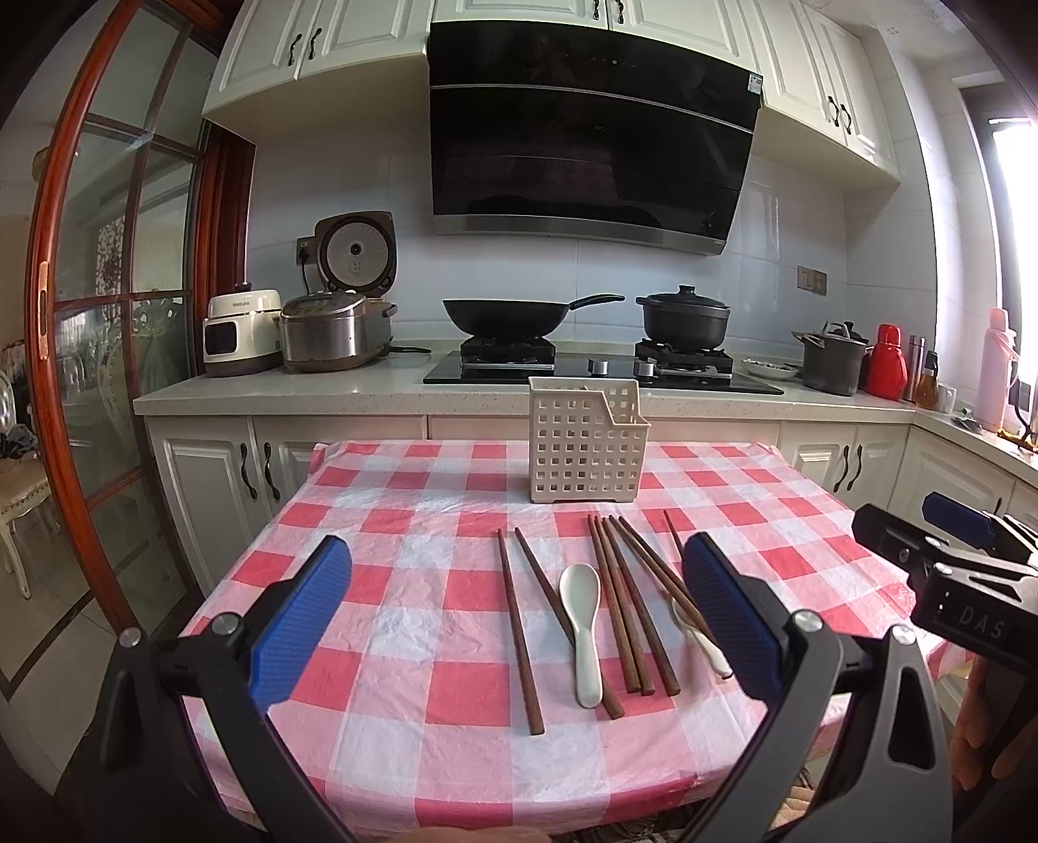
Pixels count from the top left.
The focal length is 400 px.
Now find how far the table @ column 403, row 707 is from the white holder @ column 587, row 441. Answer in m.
Just about 0.353 m.

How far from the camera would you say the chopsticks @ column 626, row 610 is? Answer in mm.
Somewhere near 308 mm.

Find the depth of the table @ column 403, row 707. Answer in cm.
Approximately 21.6 cm.

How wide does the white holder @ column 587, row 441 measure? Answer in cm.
The white holder @ column 587, row 441: about 14.4 cm.

